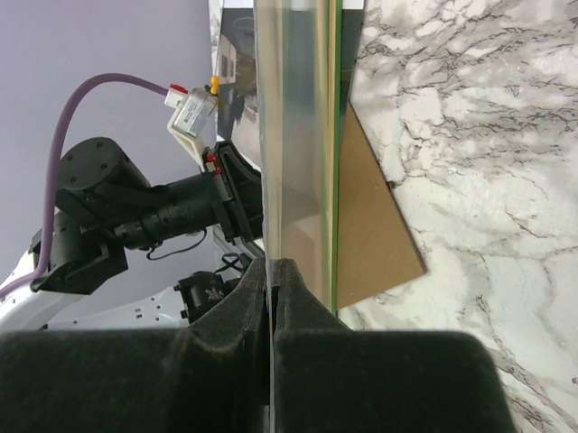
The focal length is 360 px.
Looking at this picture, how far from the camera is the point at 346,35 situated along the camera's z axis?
1.130 ft

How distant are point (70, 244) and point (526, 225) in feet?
1.277

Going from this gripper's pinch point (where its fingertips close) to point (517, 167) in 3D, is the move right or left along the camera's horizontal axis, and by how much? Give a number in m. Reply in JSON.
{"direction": "right", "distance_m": 0.152}

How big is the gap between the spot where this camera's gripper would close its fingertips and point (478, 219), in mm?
179

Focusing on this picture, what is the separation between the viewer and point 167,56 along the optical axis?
708 millimetres

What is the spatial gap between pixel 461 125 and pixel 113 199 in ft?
0.964

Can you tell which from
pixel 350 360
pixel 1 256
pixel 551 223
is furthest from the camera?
pixel 1 256

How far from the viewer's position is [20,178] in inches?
25.77

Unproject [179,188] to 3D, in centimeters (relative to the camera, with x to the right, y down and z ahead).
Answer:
(-11.4, -3.1, 36.0)

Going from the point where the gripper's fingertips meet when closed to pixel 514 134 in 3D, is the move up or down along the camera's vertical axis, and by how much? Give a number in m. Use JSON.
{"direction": "up", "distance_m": 0.073}

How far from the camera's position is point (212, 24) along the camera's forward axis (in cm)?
66.5

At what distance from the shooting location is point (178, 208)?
1.169 ft

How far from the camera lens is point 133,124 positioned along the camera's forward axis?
0.715m

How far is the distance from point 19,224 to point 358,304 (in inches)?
26.27

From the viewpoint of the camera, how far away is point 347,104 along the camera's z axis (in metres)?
0.358

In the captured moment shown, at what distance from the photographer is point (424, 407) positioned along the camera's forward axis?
0.030 metres

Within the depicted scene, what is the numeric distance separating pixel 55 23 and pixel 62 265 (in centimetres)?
50.6

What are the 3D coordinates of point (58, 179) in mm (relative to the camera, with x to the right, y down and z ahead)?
(-199, -33, 300)

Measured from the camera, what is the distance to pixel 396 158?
12.47 inches

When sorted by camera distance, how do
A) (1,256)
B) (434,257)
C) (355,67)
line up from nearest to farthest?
(434,257) < (355,67) < (1,256)

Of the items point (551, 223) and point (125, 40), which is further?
point (125, 40)

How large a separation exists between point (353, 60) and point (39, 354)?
0.360 m

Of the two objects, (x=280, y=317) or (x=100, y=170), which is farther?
(x=100, y=170)

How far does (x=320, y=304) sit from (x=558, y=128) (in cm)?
19.8

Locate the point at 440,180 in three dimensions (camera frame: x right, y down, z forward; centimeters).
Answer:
(11.8, -3.0, 28.0)

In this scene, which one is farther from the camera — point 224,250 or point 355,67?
point 224,250

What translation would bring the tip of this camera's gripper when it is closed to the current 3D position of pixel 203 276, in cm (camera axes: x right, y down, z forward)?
(-13.9, 7.7, 43.9)
